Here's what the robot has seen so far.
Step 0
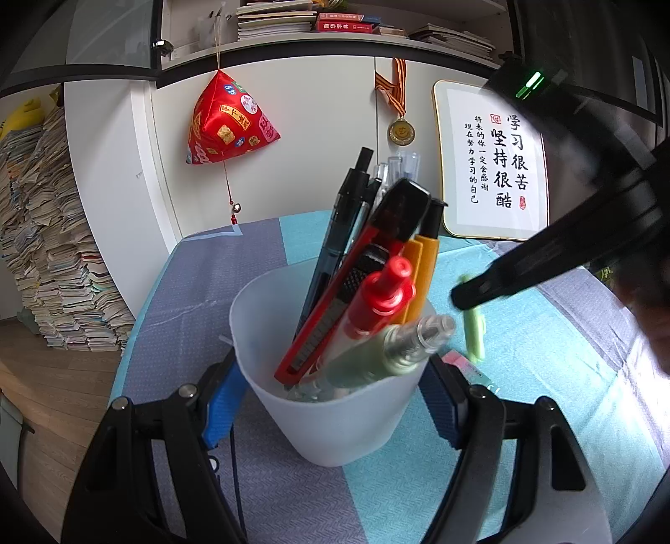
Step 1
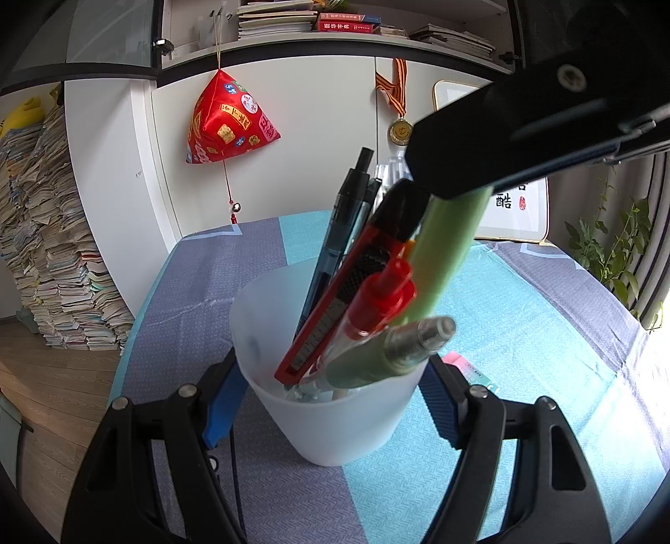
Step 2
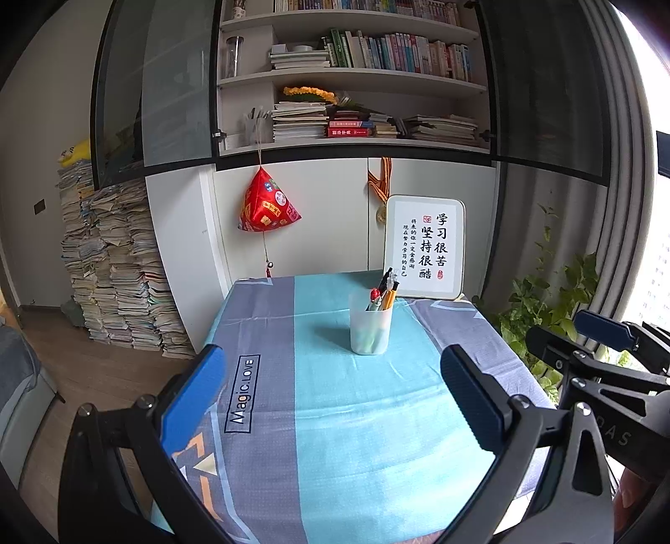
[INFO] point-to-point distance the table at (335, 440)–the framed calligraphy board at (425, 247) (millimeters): 448
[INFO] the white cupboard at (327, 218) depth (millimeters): 844
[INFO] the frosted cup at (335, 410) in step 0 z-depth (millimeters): 67
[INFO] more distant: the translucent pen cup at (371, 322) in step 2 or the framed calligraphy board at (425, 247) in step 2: framed calligraphy board
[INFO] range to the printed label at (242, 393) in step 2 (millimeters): 342
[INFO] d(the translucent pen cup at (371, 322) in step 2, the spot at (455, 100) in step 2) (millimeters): 1136
